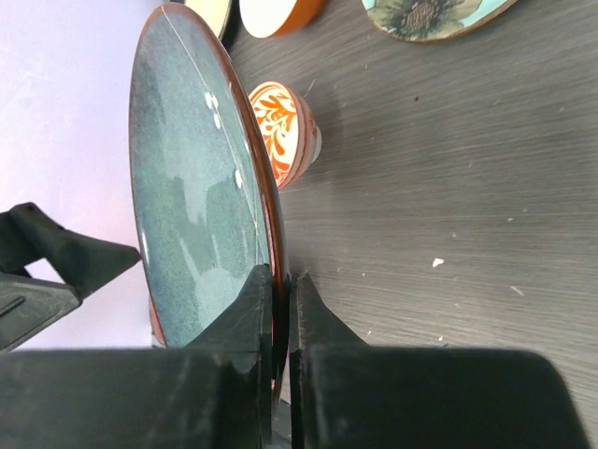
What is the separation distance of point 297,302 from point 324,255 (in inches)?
13.08

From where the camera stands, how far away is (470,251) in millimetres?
312

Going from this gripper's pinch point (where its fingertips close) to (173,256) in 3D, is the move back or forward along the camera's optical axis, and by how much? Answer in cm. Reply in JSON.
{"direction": "forward", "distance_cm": 10.3}

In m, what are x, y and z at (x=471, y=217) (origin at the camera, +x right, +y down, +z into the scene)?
(0.132, -0.005, 0.311)

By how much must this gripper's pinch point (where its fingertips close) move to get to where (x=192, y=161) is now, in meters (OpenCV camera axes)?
(-0.050, -0.053, 0.061)

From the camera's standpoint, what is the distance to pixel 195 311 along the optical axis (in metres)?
0.24

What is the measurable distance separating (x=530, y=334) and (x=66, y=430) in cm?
31.2

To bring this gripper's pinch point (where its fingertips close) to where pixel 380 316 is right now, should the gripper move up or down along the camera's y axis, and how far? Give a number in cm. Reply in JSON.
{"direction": "down", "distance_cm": 6.7}

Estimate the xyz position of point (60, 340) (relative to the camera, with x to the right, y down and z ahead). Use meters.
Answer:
(-0.452, 0.220, 0.749)

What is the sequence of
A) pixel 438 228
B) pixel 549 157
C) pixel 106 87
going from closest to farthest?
1. pixel 549 157
2. pixel 438 228
3. pixel 106 87

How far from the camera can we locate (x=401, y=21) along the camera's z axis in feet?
1.11

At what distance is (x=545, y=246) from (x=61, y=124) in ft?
2.60

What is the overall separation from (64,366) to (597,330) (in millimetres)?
302

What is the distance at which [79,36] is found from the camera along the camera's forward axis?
0.76 metres

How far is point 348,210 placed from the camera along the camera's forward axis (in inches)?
16.18

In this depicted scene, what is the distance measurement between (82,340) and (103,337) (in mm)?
38

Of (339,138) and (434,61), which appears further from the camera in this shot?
(339,138)

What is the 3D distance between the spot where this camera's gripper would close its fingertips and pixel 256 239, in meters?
0.03

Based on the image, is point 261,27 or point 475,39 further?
point 261,27

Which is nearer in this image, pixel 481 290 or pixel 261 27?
pixel 481 290

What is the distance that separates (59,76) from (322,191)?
0.60 meters

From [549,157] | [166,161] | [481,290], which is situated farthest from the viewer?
[481,290]

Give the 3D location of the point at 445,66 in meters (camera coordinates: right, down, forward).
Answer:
(0.117, -0.126, 0.325)

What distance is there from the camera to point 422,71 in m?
0.34

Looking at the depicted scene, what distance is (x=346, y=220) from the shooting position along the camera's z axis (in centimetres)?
41.3

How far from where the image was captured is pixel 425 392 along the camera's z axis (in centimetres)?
3.2

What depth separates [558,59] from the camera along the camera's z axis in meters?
0.26
